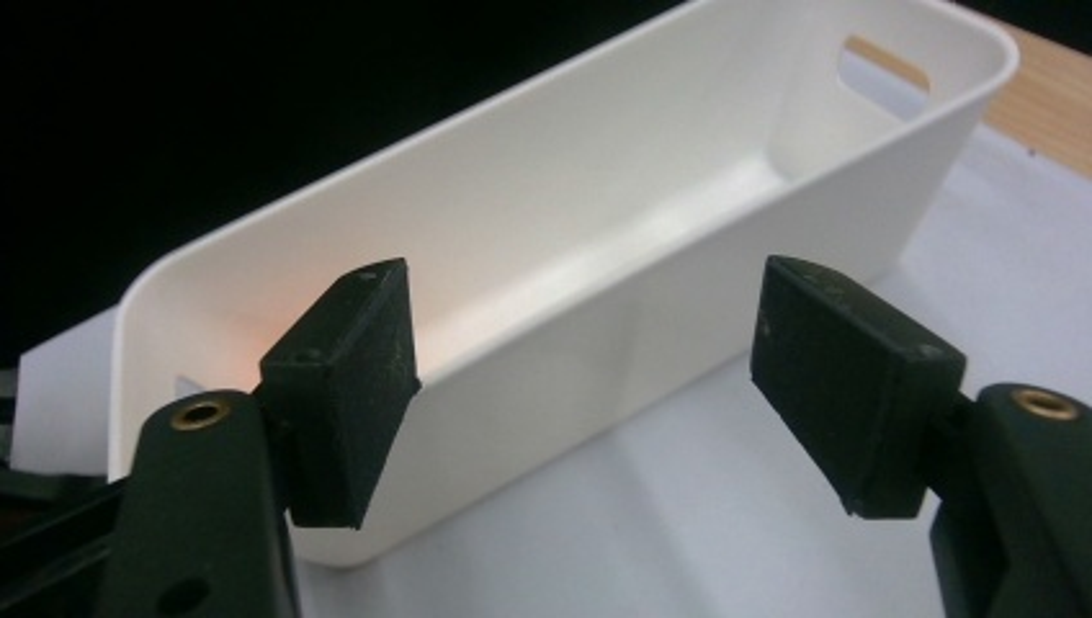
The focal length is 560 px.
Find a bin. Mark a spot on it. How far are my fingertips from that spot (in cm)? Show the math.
Where the fingertips would meet: pixel (589, 341), depth ~ 11.2 cm
Bin: pixel (580, 194), depth ~ 24.9 cm
Forward = object depth - fingertip depth = 24.9 - 11.2 = 13.7 cm
Right of the fingertips ~ 0.7 cm
Down from the fingertips ~ -5.7 cm
Distance = sqrt(forward**2 + right**2 + down**2) = sqrt(13.7**2 + 0.7**2 + (-5.7)**2) = 14.9 cm
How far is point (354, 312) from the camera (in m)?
0.083
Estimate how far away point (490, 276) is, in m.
0.258
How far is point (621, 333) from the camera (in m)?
0.168
